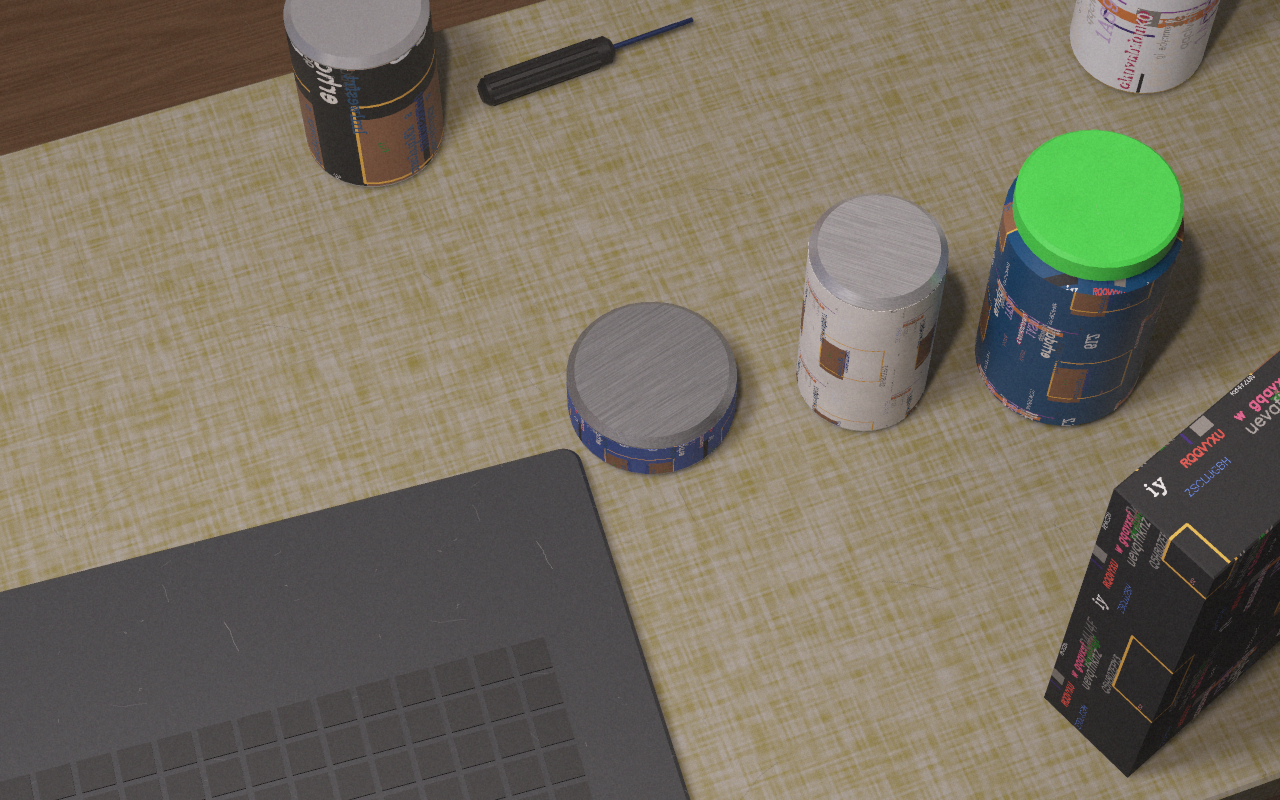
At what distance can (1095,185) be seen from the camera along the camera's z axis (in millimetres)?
1176

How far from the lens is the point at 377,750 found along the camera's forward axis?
3.869ft

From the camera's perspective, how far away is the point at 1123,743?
1165 mm

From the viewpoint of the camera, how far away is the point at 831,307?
1191mm

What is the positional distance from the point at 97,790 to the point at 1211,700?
0.523 m

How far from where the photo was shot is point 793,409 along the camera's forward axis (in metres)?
1.286

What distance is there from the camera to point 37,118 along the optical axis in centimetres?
235.3

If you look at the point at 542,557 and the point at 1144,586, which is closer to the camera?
the point at 1144,586

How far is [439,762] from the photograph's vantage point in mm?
1176

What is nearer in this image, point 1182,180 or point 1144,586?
point 1144,586

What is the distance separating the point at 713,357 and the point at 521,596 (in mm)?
154

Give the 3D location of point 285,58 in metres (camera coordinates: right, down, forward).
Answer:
(-0.334, -0.321, 2.388)

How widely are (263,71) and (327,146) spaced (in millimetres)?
1081

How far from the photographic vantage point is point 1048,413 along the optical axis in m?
1.265

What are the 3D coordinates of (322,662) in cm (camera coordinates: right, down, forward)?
(-15.1, 12.4, 120.3)

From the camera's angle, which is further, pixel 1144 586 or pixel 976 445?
pixel 976 445

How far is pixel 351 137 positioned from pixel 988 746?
44.9cm
